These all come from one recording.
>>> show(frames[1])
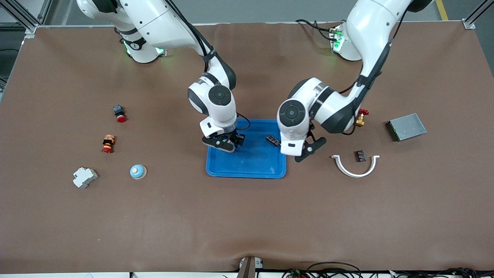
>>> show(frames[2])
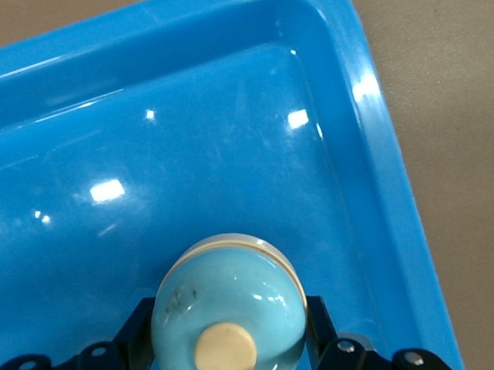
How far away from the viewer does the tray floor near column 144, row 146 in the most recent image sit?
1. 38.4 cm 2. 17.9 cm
2
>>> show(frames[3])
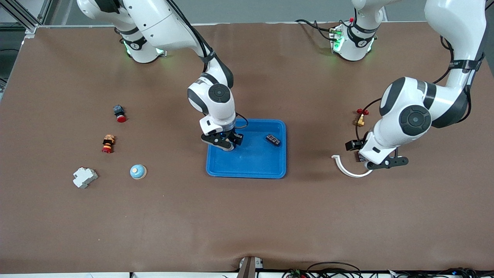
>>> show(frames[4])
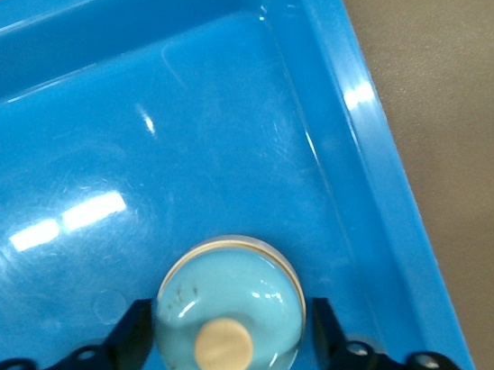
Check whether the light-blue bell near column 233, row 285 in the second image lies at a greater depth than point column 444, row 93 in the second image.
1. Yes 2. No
2
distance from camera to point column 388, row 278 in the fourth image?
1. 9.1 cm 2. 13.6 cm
2
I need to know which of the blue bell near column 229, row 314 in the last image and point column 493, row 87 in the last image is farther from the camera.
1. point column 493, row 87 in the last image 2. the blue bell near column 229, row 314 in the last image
1
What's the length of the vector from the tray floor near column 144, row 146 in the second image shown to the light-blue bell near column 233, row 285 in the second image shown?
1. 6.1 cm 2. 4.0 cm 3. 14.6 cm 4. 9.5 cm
4
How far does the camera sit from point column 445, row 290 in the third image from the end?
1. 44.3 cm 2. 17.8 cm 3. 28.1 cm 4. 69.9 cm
2
